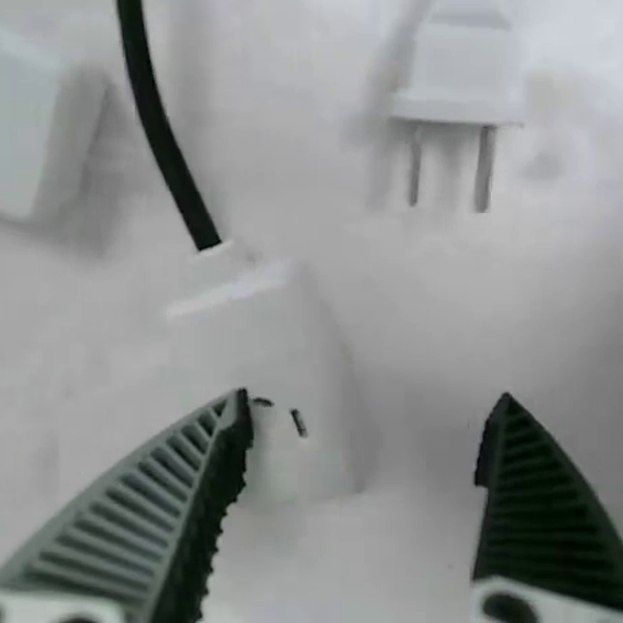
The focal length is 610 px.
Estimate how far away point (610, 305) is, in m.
0.124
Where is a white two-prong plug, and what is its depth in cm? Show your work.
Pixel: (465, 80)
Endpoints: (397, 90), (521, 95)
Size in pixels = √((521 − 397)² + (95 − 90)²) = 124 px
True size ≈ 2.1 cm
Distance = focal length × true size / size in pixels = 610 × 2.1 / 124 = 10.3 cm
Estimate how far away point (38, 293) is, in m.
0.125
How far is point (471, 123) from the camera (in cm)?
10.8
